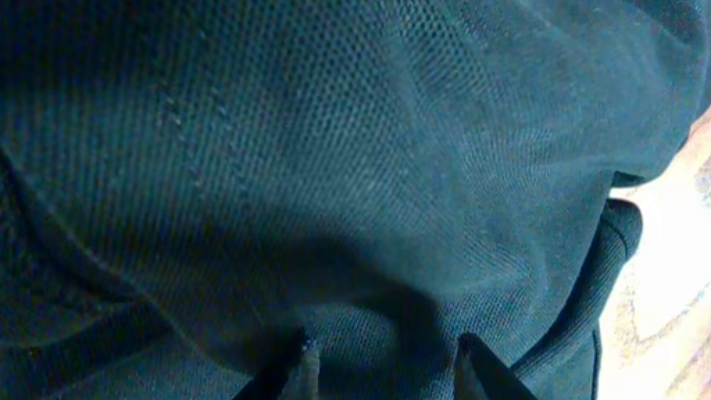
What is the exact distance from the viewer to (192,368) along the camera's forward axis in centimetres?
11.5

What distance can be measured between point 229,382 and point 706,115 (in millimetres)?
274

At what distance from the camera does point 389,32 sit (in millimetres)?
78

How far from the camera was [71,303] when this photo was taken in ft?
0.31

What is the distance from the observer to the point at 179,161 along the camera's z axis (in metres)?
0.07

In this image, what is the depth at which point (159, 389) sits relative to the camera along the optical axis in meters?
0.11

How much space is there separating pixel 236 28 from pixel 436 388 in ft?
0.30

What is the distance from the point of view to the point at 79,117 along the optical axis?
0.07 m

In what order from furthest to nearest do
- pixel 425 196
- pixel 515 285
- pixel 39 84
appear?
pixel 515 285
pixel 425 196
pixel 39 84

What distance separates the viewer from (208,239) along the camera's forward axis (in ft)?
0.27

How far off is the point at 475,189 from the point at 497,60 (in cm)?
2.8

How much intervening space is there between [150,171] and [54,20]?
0.082 feet

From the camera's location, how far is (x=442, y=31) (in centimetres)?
8.4

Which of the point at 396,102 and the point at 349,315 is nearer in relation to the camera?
the point at 396,102

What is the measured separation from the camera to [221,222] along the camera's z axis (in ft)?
0.26

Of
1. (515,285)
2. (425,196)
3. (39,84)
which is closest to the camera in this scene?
(39,84)

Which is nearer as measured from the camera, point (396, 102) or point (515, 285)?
point (396, 102)

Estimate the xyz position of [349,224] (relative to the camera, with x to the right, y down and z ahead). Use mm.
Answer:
(-1, 5, 88)

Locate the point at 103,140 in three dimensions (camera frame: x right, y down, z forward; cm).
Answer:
(-3.9, -0.9, 7.1)

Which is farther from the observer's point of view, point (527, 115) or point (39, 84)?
point (527, 115)

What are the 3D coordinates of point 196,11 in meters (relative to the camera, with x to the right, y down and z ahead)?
(-0.024, -0.029, 0.069)

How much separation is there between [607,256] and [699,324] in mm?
130
